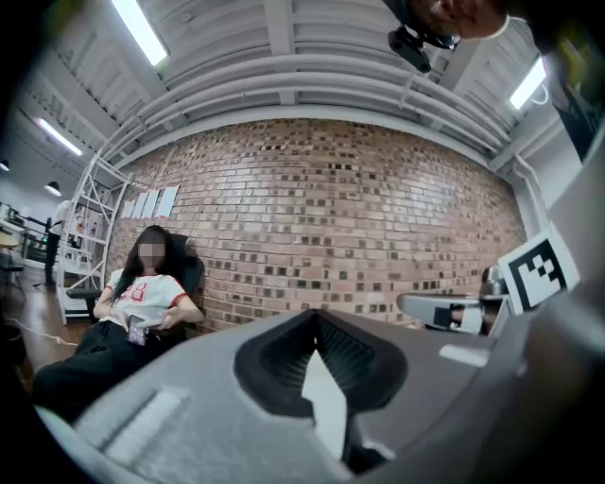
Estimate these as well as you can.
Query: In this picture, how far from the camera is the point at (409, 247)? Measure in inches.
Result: 28.4 in
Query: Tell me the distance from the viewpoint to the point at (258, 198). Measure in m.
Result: 0.825 m
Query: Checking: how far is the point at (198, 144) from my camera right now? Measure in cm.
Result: 100.9 cm
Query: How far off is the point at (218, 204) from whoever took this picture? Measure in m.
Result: 0.830 m
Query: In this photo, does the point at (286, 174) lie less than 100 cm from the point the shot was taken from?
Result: yes
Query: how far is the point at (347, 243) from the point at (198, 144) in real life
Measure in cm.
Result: 159.3 cm
